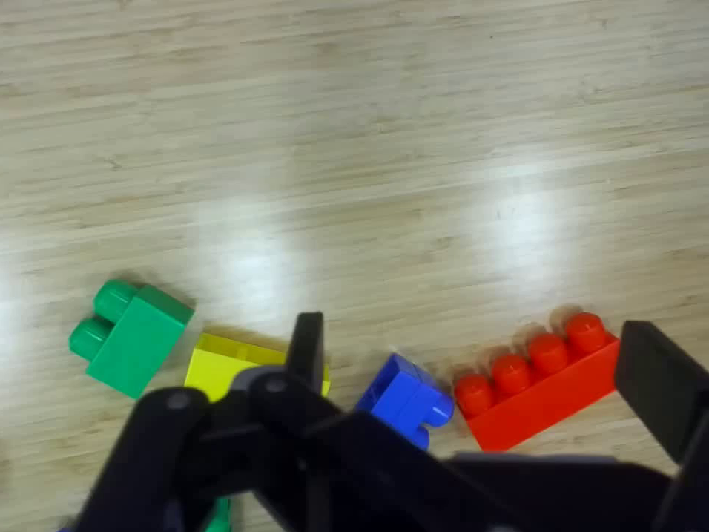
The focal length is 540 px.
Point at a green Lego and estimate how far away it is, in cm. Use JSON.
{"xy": [124, 340], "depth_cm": 35.1}
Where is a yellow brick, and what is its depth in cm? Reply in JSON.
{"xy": [223, 357], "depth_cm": 36.4}
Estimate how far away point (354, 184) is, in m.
0.379
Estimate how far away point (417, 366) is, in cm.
42.0
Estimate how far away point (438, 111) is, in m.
0.374
